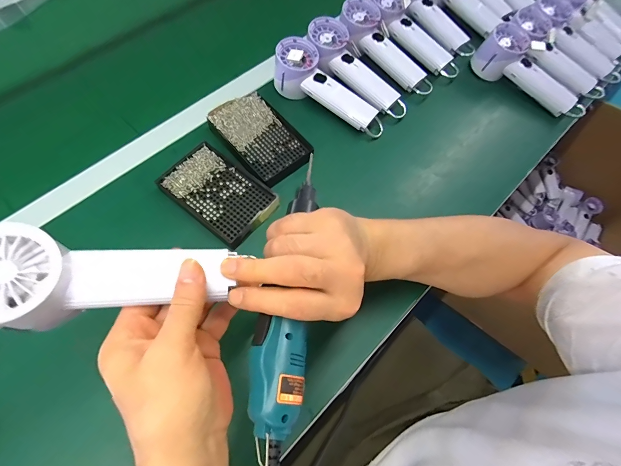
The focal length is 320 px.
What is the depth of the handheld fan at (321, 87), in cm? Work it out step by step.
Opposite edges: (280, 40), (377, 138)
True size ≈ 21.3 cm
Size in the image = √((377 - 280)² + (138 - 40)²) = 138 px
Distance = focal length · true size / size in the image = 320 · 21.3 / 138 = 49.4 cm
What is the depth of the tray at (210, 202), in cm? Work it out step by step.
Opposite edges: (180, 160), (258, 225)
True size ≈ 13.5 cm
Size in the image = √((258 - 180)² + (225 - 160)²) = 102 px
Distance = focal length · true size / size in the image = 320 · 13.5 / 102 = 42.4 cm
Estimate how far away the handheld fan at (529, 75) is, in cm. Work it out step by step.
Opposite edges: (483, 41), (582, 115)
True size ≈ 20.1 cm
Size in the image = √((582 - 483)² + (115 - 41)²) = 124 px
Distance = focal length · true size / size in the image = 320 · 20.1 / 124 = 51.9 cm
